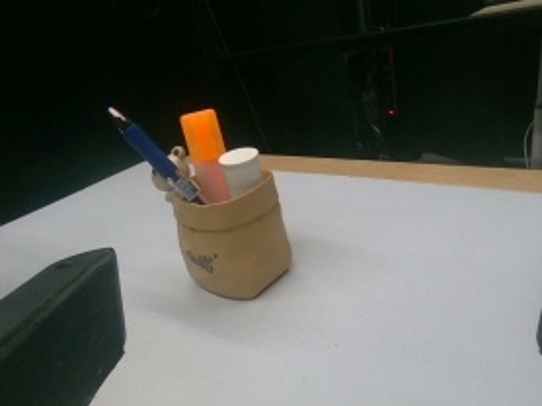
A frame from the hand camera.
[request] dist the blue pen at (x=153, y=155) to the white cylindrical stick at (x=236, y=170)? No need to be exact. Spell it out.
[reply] five centimetres
